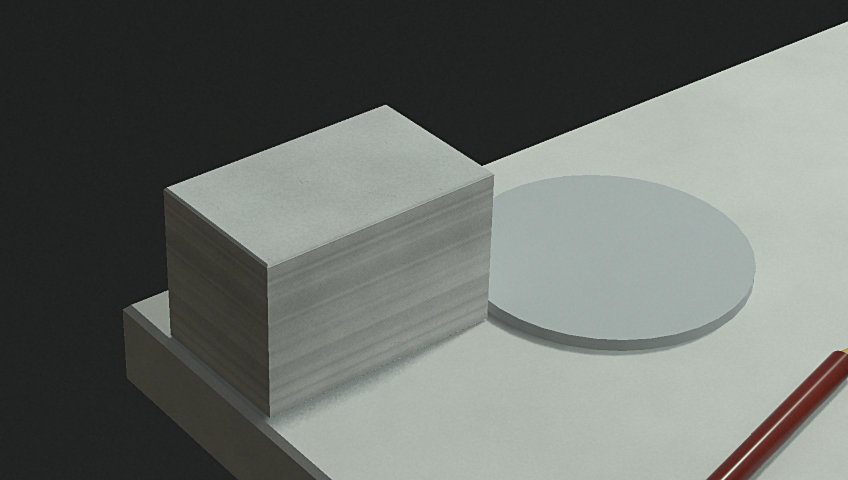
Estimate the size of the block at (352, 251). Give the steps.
Real span: about 10.1 cm
Edge pixels: (170, 321), (492, 199)
Apparent span = sqrt((492 - 170)^2 + (321 - 199)^2) = 344 px
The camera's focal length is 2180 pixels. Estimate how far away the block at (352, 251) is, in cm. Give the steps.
Distance = focal length * real span / apparent span = 2180 * 10.1 / 344 = 64.0 cm
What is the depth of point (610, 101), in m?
2.481
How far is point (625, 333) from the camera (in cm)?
64.7
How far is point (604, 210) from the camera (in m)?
0.704
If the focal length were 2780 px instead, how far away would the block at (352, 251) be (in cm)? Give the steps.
Distance = focal length * real span / apparent span = 2780 * 10.1 / 344 = 81.6 cm
